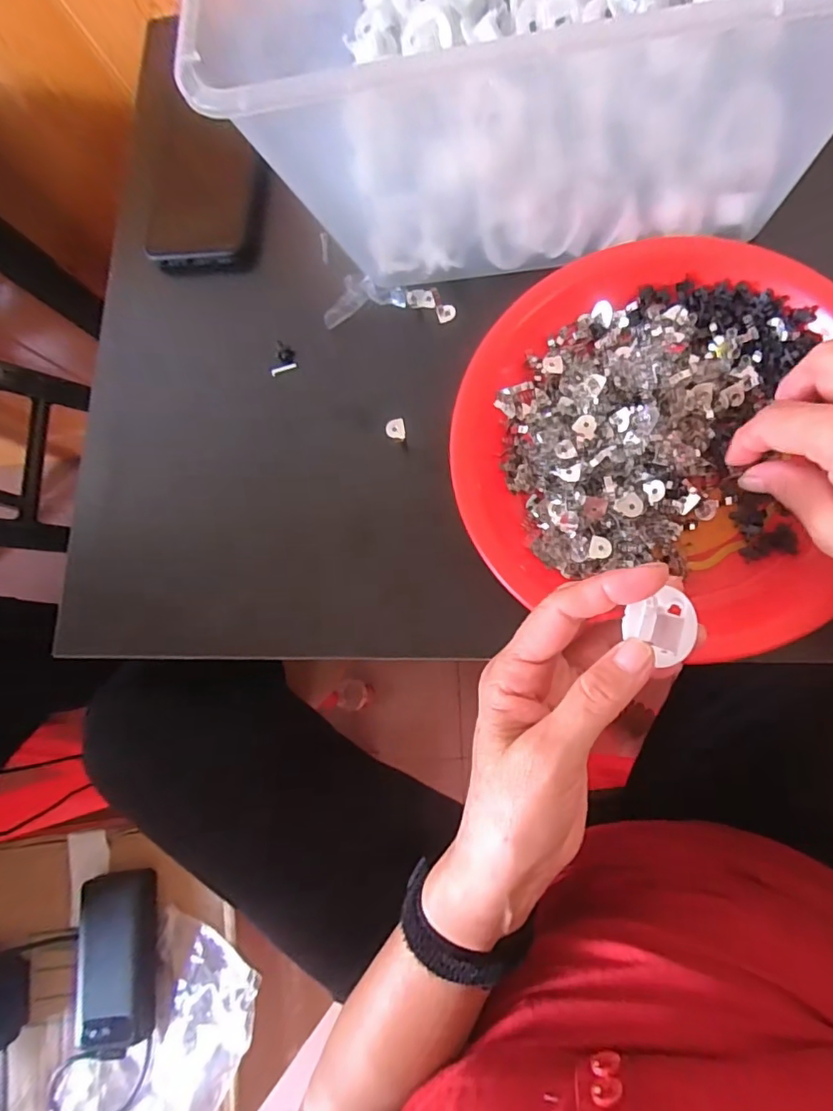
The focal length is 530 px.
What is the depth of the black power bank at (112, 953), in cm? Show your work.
Edges: (119, 871), (115, 1058)
Actual span ≈ 18.7 cm
Apparent span = √((119 − 115)² + (1058 − 871)²) = 187 px
Depth = focal length × actual span / apparent span = 530 × 18.7 / 187 = 53.0 cm
